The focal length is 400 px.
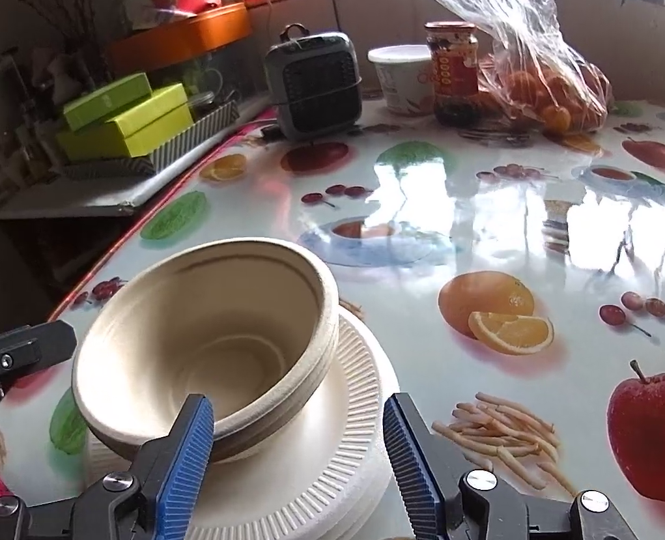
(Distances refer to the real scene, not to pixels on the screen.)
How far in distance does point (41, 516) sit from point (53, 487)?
201mm

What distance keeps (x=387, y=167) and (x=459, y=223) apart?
0.417ft

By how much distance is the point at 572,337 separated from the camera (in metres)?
0.215

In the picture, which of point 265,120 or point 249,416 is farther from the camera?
point 265,120

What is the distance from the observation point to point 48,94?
0.800 m

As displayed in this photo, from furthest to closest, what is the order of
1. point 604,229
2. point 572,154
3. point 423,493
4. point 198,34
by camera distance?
point 198,34 → point 572,154 → point 604,229 → point 423,493

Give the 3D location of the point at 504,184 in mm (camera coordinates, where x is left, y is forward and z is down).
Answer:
(-167, 359, -85)

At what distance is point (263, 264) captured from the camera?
211mm

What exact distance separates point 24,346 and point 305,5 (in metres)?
0.812

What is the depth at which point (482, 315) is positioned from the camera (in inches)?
9.55

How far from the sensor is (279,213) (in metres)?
0.380

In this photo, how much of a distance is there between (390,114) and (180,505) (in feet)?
1.867

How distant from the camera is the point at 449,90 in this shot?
458 mm

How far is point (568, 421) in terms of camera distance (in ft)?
0.576

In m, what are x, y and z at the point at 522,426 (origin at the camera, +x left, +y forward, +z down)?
(-0.101, 0.180, 0.078)

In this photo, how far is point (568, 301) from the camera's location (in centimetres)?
23.7

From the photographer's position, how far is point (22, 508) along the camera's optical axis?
0.168 ft

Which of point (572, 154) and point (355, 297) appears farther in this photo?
point (572, 154)

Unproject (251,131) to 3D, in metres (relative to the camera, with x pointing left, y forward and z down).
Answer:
(0.127, 0.608, -0.225)

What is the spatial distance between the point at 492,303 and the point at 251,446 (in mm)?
183

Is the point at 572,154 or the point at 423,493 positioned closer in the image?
the point at 423,493

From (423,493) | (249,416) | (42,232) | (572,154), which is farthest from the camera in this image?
(42,232)

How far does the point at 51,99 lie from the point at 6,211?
1.084ft
